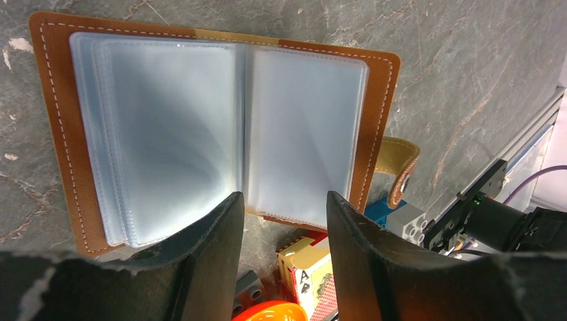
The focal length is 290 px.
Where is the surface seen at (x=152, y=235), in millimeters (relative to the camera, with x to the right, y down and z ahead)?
(-66, 36, 140)

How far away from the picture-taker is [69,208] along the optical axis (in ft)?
0.402

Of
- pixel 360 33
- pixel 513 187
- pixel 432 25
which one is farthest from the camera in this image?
pixel 513 187

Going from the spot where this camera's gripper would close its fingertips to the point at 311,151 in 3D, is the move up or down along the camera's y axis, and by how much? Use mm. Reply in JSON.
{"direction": "up", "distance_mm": 23}

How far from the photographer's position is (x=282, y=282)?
22.9cm

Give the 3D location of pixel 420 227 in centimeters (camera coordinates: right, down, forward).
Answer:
(11.8, 5.9, 25.5)

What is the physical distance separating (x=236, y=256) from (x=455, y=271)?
0.312 feet

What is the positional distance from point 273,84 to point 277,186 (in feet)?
0.172

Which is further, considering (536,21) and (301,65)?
(536,21)

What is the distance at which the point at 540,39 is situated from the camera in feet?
1.202

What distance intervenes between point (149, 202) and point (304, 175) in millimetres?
75

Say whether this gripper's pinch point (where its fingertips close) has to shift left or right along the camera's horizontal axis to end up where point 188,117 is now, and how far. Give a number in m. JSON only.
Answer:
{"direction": "left", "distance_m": 0.043}

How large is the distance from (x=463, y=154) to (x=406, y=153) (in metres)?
0.266

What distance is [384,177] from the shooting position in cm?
27.0

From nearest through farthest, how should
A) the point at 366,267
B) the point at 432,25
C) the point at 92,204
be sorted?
the point at 366,267 → the point at 92,204 → the point at 432,25

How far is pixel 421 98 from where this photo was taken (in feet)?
0.849

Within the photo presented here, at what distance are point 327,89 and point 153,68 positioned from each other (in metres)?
0.072

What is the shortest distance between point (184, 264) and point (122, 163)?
3.07 inches

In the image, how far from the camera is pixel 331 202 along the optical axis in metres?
0.127

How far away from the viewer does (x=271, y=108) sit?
13.7cm

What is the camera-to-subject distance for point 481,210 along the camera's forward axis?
15.53 inches

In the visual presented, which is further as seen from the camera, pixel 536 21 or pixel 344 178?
pixel 536 21

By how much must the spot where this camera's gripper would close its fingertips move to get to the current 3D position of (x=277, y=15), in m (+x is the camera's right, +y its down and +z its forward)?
(-0.004, -0.095, 0.002)

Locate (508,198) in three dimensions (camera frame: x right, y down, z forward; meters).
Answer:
(0.418, 0.071, 0.544)

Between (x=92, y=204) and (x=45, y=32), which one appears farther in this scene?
(x=92, y=204)

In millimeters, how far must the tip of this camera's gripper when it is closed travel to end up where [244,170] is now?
27

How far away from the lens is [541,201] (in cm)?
66.1
